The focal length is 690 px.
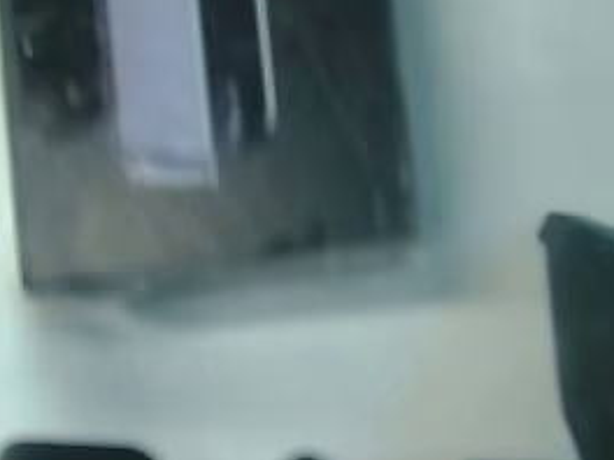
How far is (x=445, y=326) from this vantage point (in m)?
0.112

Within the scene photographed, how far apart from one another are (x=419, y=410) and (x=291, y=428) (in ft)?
0.070

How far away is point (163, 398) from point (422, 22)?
7.5 cm

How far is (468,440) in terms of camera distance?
11.0cm

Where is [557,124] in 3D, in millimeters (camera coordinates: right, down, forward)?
(39, -16, 114)

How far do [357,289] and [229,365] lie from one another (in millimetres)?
25

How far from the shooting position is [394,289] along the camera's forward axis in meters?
0.114

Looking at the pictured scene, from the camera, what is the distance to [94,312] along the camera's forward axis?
11.6 centimetres

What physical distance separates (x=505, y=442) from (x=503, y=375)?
11 mm

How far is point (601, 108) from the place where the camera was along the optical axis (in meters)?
0.114

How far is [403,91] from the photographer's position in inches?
4.39

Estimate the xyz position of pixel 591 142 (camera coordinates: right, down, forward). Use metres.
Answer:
(0.044, -0.013, 0.113)

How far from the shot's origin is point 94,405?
0.115 m

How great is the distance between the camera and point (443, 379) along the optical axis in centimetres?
11.1

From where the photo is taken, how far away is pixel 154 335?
11.5cm

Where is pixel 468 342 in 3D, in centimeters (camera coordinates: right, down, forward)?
(2.6, 1.8, 11.2)
